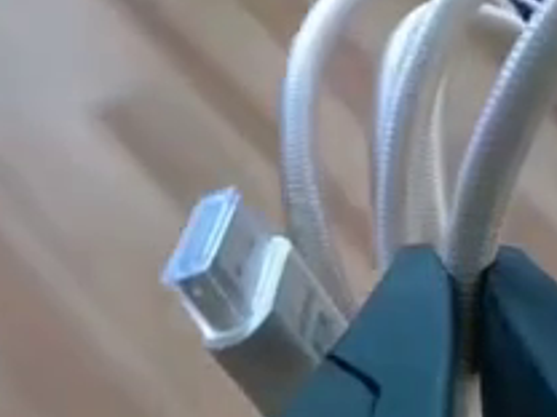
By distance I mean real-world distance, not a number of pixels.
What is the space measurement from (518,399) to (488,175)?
2.8 centimetres

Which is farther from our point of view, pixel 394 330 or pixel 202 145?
pixel 202 145

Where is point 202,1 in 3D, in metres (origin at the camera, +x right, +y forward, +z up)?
(-0.036, 0.420, 0.101)

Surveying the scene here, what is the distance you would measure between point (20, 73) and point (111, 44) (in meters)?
0.042

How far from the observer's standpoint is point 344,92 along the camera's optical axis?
407 millimetres

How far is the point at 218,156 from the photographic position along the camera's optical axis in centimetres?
39.2

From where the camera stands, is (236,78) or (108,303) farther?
(236,78)

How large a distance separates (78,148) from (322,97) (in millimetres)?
111

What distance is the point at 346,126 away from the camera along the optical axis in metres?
0.400

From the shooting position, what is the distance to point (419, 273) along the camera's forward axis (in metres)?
0.094

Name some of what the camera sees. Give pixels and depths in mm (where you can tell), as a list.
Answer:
- white coil (453, 223)
- silver plug (226, 279): 172 mm

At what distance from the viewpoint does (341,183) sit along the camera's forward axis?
0.390 meters

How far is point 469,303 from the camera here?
0.092m

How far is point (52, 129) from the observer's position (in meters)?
0.394

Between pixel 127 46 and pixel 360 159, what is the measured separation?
0.120m

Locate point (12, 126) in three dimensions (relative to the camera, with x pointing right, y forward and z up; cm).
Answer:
(-11.4, 39.4, 3.7)

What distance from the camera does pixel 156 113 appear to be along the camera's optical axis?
1.307ft
